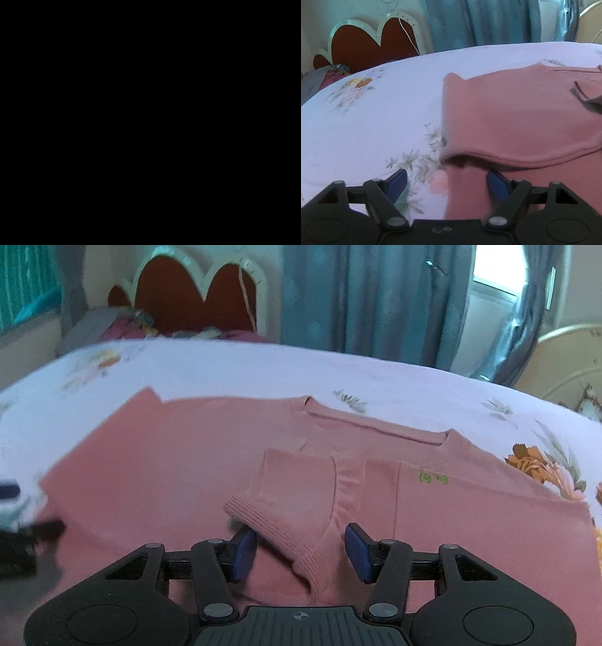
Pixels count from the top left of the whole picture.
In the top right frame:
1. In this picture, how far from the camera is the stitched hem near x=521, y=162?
14.9 centimeters
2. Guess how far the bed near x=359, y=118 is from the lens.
31.3 centimeters
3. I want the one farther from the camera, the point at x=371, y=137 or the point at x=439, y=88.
The point at x=439, y=88
